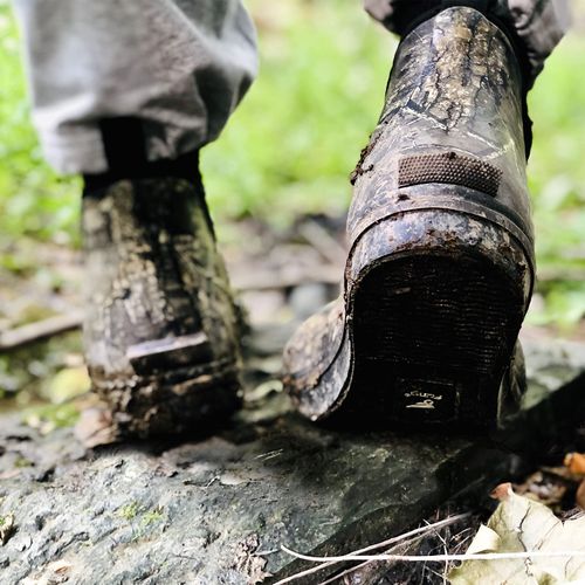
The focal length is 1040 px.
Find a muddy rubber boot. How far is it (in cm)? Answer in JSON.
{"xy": [432, 246], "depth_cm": 54.3}
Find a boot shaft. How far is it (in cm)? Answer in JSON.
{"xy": [447, 122], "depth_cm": 59.3}
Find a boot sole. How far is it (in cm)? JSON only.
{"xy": [432, 322], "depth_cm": 57.6}
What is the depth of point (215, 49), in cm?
68.8
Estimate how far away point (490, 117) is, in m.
0.603
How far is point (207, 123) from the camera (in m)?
0.719
